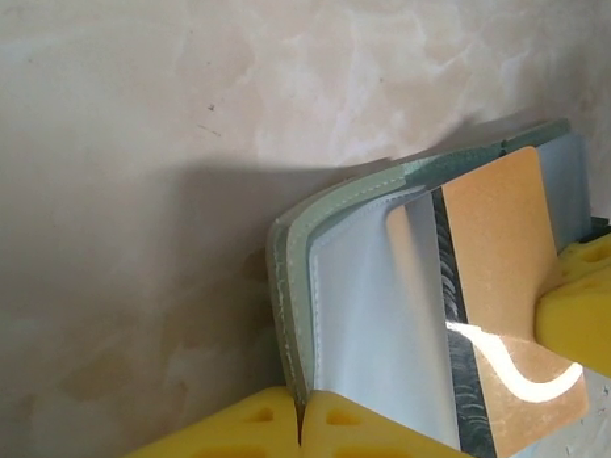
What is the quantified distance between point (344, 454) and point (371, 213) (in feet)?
0.18

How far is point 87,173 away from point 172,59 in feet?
0.08

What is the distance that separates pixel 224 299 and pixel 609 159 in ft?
0.69

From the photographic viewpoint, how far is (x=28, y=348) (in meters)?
0.07

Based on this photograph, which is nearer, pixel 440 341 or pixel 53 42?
pixel 53 42

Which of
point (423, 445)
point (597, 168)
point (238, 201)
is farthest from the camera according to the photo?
point (597, 168)

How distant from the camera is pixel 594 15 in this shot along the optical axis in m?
0.21

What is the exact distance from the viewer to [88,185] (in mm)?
76

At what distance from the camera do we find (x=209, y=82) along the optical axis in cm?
9.0

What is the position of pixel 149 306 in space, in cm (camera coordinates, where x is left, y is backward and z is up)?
(2.6, -8.4, -1.3)

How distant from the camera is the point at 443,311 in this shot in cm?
12.9

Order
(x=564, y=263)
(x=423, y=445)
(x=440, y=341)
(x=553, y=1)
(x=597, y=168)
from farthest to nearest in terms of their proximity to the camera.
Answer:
(x=597, y=168), (x=553, y=1), (x=564, y=263), (x=440, y=341), (x=423, y=445)

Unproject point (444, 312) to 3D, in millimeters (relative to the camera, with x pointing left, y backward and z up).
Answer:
(-35, -129, -21)

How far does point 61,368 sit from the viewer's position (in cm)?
7.5

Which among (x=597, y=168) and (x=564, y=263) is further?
(x=597, y=168)

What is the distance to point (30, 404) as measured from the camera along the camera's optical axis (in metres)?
0.07

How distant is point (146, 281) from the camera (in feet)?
0.28

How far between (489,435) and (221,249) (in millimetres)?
97

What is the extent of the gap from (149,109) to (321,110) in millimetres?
39

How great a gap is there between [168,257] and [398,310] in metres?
0.06

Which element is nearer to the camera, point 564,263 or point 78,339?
point 78,339

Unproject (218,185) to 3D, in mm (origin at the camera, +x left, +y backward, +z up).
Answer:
(15, -92, 8)

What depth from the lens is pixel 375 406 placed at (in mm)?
116
